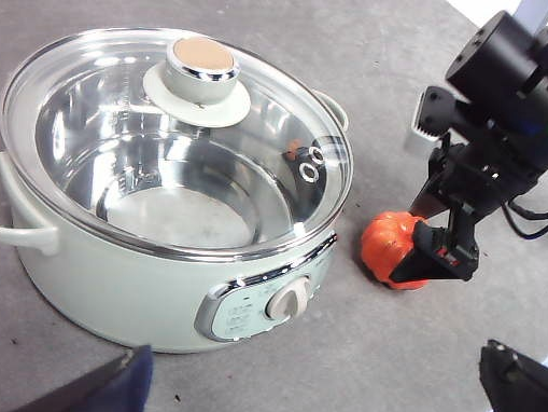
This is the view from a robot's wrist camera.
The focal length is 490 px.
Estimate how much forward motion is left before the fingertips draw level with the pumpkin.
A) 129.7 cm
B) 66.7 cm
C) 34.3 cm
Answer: C
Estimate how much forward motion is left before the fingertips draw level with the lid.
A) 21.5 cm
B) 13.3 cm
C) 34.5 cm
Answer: C
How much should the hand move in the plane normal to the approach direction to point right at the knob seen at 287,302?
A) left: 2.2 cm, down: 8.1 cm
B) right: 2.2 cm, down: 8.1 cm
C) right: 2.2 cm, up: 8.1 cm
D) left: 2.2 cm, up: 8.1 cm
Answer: A
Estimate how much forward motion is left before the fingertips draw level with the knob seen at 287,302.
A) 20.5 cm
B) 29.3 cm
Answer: A
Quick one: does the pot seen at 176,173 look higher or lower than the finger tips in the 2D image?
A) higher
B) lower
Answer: A
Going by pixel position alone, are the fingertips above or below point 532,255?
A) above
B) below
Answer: B
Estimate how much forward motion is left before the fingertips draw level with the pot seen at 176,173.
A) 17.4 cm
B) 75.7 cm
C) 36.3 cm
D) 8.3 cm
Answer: C
